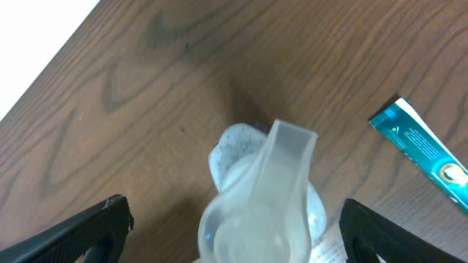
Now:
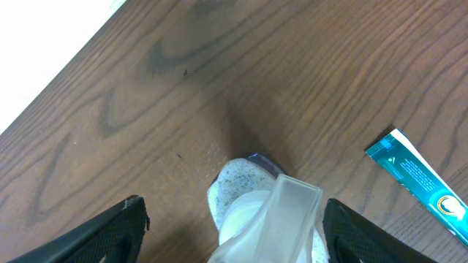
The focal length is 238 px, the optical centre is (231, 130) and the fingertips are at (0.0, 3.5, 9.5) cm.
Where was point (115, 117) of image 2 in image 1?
[118, 92]
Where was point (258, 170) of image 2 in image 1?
[258, 134]
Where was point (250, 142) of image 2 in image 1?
[252, 113]
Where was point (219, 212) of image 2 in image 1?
[220, 175]
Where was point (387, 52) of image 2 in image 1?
[395, 18]
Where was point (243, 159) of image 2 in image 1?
[244, 124]
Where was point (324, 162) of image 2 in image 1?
[327, 133]
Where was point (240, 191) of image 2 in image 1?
[241, 154]
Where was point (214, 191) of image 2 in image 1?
[215, 156]
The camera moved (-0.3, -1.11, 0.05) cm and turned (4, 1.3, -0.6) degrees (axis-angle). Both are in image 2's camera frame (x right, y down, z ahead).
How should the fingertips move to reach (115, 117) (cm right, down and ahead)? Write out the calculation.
In image 1: (118, 92)
Lens distortion: small
Without the rotation = (118, 92) rotated by (-4, -1.3, 0.6) degrees = (113, 107)
Disparity in y = 107 - 117 = -10 px
Pixels from centre = 107 - 130 = -23 px
Depth = (focal length × move down - pixels from centre × move ahead) / disparity = (238 × (-1.11) - (-23) × 0.05) / (-10) = (-264.18 - (-1.15)) / (-10) = -263.03 / (-10) = 26.3 cm
Right of the camera ≈ -13.0 cm
Down from the camera ≈ -1.5 cm
From the fingertips = (right, down, depth) - fingertips = (-13.0, -1.5, 26.3) - (0.0, 3.5, 9.5) = (-13.0, -5.0, 16.8) cm
Would closing now pinch that exact spot? no
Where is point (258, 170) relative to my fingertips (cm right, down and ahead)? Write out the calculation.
In image 1: (258, 134)
Lens distortion: small
Without the rotation = (258, 134) rotated by (-4, -1.3, 0.6) degrees = (252, 151)
Disparity in y = 151 - 170 = -19 px
Pixels from centre = 151 - 130 = 21 px
Depth = (focal length × move down - pixels from centre × move ahead) / disparity = (238 × (-1.11) - 21 × 0.05) / (-19) = (-264.18 - 1.05) / (-19) = -265.23 / (-19) = 14.0 cm
Right of the camera = (x - centre x) × depth / focal length = (258 - 231) × 14.0 / 238 = 1.6 cm
Down from the camera = (y - centre y) × depth / focal length = (170 - 130) × 14.0 / 238 = 2.4 cm
From the fingertips = (right, down, depth) - fingertips = (1.6, 2.4, 14.0) - (0.0, 3.5, 9.5) = (1.6, -1.1, 4.5) cm
Would closing now pinch that exact spot? no
